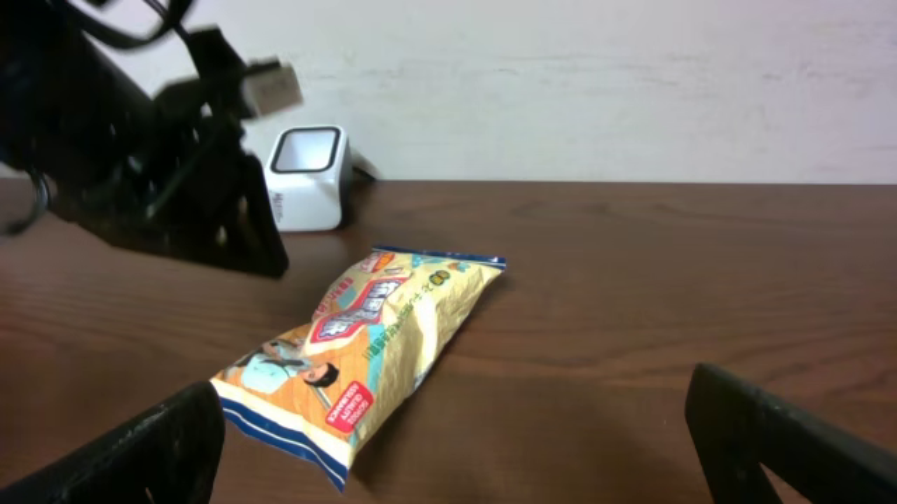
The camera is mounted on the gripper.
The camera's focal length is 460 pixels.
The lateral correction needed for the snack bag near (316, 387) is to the left.
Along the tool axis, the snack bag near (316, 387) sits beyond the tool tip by 12.6 cm.
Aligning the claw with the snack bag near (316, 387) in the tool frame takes 7.2 cm left and 10.3 cm down.
